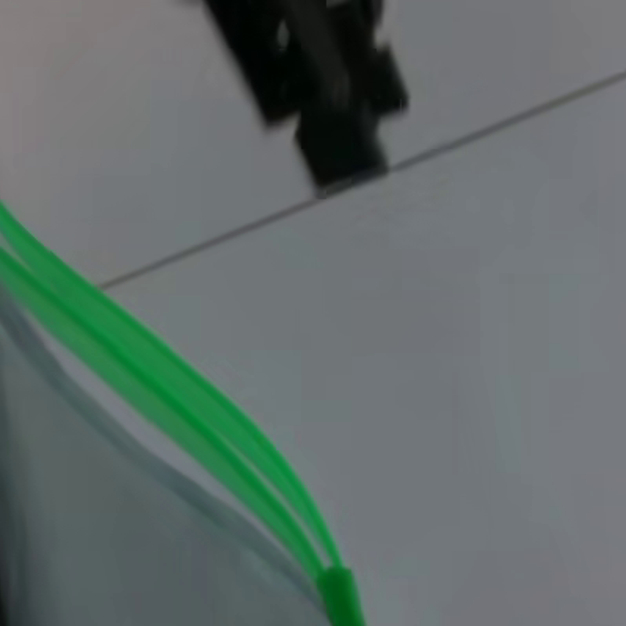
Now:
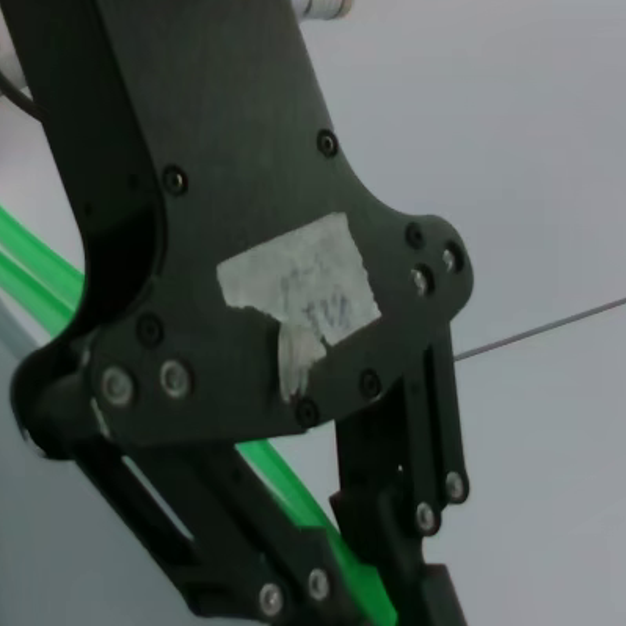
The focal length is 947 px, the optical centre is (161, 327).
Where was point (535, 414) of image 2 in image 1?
[507, 199]
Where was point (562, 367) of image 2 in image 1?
[534, 152]
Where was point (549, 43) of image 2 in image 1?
out of view
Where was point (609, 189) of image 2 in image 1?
out of view
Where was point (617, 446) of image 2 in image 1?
[587, 224]
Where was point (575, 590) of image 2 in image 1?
[542, 361]
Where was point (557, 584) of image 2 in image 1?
[525, 356]
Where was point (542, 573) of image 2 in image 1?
[510, 347]
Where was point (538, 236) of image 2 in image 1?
[513, 23]
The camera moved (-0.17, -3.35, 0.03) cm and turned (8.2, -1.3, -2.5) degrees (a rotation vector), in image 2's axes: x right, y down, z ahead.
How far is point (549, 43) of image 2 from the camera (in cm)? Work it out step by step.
In image 1: out of view, so can't triangulate
Depth by eye ≈ 72.1 cm
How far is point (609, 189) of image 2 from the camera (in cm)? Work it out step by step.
In image 1: out of view, so can't triangulate
Depth by eye ≈ 61.7 cm
